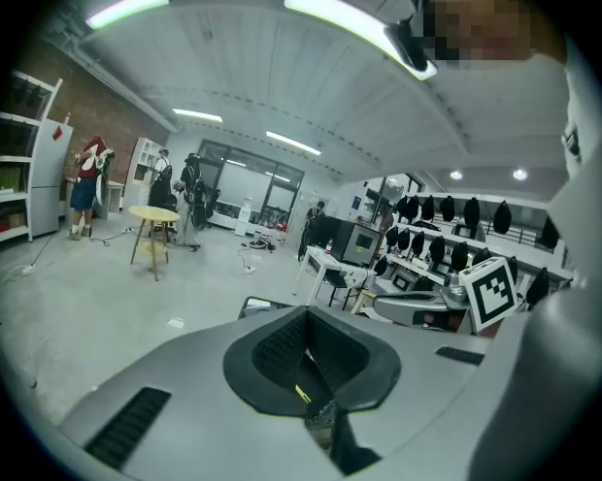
Input: Does point x=351, y=161 lie farther from the camera than point x=273, y=147? (Y/N)
Output: N.
Input: Depth of point x=185, y=226 from the viewer? Answer in a sentence.
Output: The depth of point x=185, y=226 is 7.1 ft.
Input: Which is nearer in depth, point x=304, y=152 or point x=384, y=149? Answer in a sentence.
Output: In this photo, of point x=304, y=152 and point x=384, y=149, the one closer to the camera is point x=384, y=149.
Input: Estimate how far from the lens point x=417, y=170 is. Answer in a sentence.
Output: The camera is separated from point x=417, y=170 by 7.6 ft.
Input: Camera distance of point x=353, y=237? Answer in a sentence.
Output: The photo places point x=353, y=237 at a depth of 5.0 ft.
Input: what is distance between point x=273, y=147 and point x=351, y=161
Tell me briefly.
Output: Straight-line distance, point x=273, y=147 to point x=351, y=161: 7.8 ft.
Input: how far point x=304, y=152 from point x=353, y=237
Answer in a sentence.
Output: Measured in 3D, the distance from point x=304, y=152 to point x=353, y=237 is 11.0 ft.
